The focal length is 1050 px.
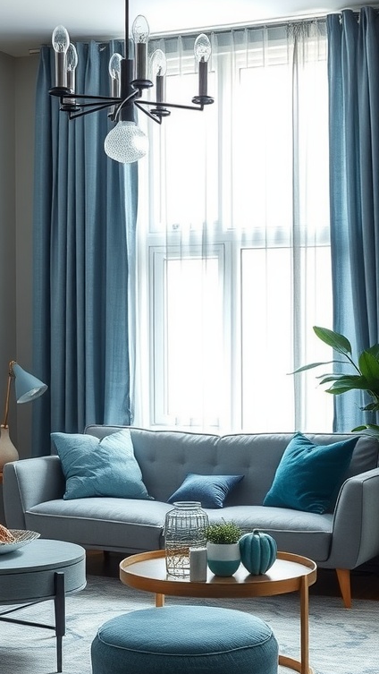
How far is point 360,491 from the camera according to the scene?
15.2 feet

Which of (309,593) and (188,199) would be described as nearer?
(309,593)

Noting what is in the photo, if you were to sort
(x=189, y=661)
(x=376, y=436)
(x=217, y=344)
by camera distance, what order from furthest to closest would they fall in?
(x=217, y=344) → (x=376, y=436) → (x=189, y=661)

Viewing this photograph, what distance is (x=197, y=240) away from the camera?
6023 mm

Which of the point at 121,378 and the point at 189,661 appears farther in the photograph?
the point at 121,378

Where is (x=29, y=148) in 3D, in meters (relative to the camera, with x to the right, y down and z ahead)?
(-1.00, -1.17, 6.55)

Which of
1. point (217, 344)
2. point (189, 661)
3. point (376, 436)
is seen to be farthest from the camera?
point (217, 344)

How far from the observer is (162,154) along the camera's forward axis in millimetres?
6114

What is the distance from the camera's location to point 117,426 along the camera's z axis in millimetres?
5954

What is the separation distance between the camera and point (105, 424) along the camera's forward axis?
6.11 m

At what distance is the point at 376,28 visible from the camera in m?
5.54

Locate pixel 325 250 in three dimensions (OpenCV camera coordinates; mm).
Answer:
(742, -472, 5721)

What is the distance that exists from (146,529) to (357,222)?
6.39 feet

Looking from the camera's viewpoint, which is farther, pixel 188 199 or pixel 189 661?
pixel 188 199

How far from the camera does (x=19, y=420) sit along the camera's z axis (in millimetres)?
6499

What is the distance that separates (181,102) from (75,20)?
0.76m

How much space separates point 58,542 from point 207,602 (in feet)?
3.05

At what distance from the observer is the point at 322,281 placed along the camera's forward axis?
572 cm

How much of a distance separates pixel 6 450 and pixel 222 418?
48.3 inches

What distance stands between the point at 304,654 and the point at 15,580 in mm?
1061

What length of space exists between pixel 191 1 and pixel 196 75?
1.87ft

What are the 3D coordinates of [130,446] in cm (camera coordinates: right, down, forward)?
(-32, 59, 568)

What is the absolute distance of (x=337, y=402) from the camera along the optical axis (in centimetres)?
556
